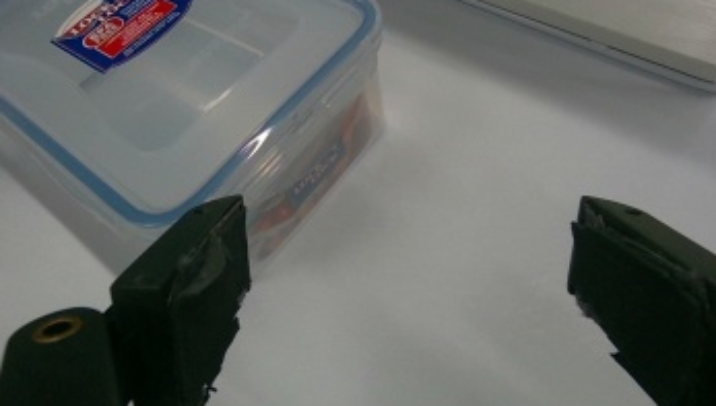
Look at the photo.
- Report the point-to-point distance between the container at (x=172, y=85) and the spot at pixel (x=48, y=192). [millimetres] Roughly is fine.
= 130
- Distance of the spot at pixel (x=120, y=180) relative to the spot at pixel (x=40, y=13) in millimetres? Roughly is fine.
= 113
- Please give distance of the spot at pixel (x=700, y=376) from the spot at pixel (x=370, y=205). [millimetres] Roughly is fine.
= 153
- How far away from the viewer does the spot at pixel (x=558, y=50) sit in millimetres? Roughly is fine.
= 235
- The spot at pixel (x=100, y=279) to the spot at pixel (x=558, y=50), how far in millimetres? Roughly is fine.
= 257
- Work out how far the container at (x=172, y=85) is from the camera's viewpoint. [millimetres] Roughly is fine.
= 168
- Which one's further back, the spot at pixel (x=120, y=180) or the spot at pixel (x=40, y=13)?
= spot at pixel (x=40, y=13)
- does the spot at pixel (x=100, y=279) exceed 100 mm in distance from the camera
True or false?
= True.
